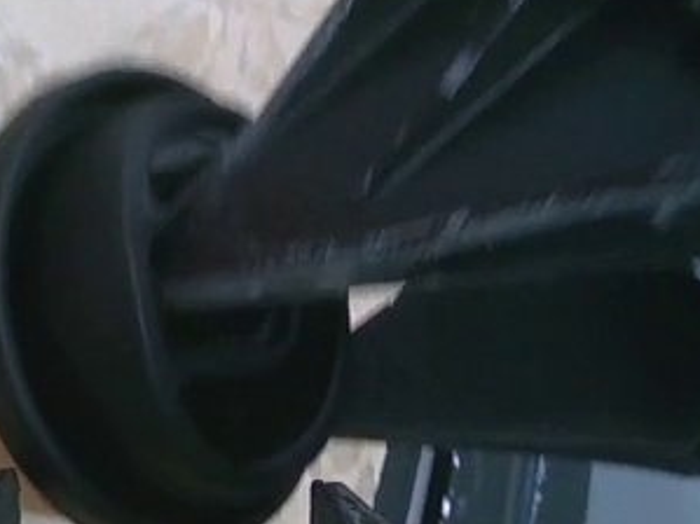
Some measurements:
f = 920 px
The segment joining the surface at <420, 309> and the surface at <541, 305> has a length of 0.9 inches.
The segment joining the surface at <366, 218> and the surface at <97, 412> has a length of 1.9 inches.
The segment joining the surface at <532, 235> and the surface at <640, 202> has a length of 0.5 inches.
